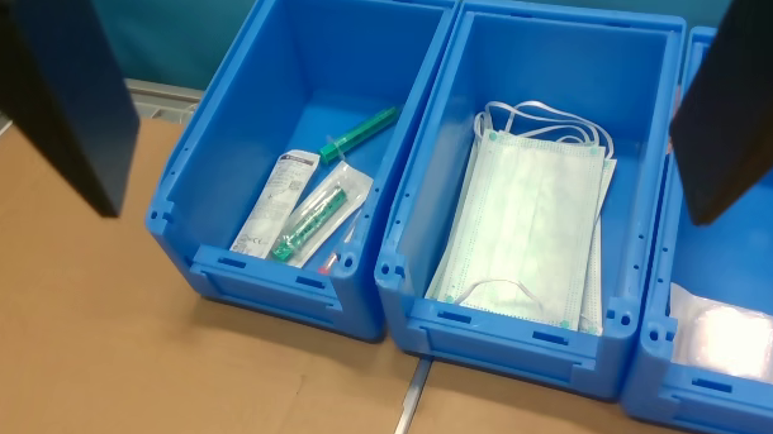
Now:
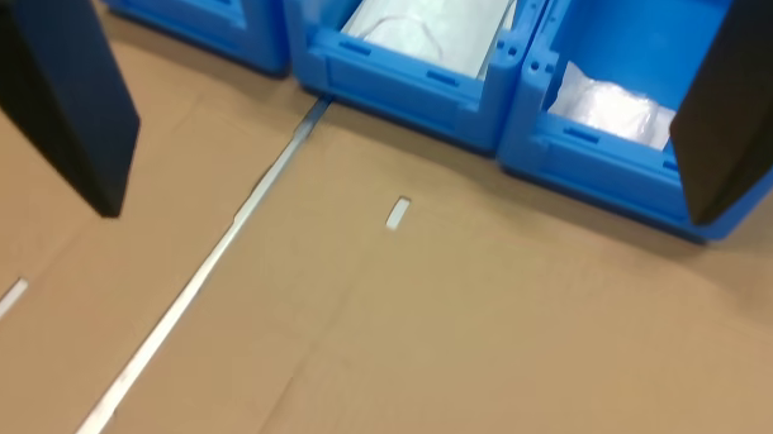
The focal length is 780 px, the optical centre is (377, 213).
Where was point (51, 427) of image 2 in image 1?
out of view
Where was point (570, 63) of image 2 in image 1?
[674, 285]
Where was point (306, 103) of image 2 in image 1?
[408, 366]
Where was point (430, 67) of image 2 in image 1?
[535, 327]
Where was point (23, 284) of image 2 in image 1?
out of view
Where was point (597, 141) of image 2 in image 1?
[731, 389]
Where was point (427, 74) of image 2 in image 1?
[533, 334]
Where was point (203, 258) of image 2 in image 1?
out of view
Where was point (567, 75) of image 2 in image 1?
[673, 299]
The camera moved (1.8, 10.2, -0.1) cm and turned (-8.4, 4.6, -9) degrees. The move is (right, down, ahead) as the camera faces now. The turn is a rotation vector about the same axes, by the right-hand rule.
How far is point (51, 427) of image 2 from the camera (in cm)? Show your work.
Same point in image 1: out of view, so can't triangulate
Depth by eye ≈ 40.0 cm
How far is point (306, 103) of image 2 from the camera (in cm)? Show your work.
Same point in image 1: (408, 366)
Lens distortion: small
Corrected for the turn = (408, 366) rotated by (8.4, -4.6, 9) degrees = (330, 248)
Shift in y = 248 - 103 = 145 px
Pixels from centre = 248 - 213 = 35 px
Depth = (focal length * move down - pixels from centre * move ahead) / shift = (780 * 10.2 - 35 * (-0.1)) / 145 = (7956 - (-3.5)) / 145 = 7959.5 / 145 = 54.9 cm
